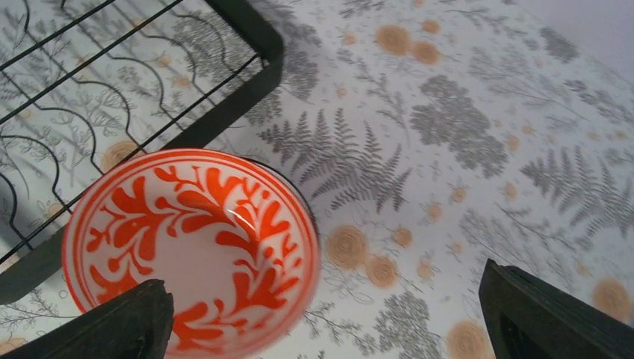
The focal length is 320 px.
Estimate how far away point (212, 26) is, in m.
0.331
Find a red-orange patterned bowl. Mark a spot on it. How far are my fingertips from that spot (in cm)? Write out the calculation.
Where the fingertips would meet: pixel (324, 296), depth ~ 9.5 cm
Red-orange patterned bowl: pixel (191, 247), depth ~ 19.4 cm
Forward = object depth - fingertip depth = 19.4 - 9.5 = 9.9 cm
Right of the fingertips ~ -7.9 cm
Down from the fingertips ~ 0.5 cm
Total distance = sqrt(forward**2 + right**2 + down**2) = sqrt(9.9**2 + (-7.9)**2 + 0.5**2) = 12.7 cm
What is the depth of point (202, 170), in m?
0.191
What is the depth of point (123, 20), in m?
0.316
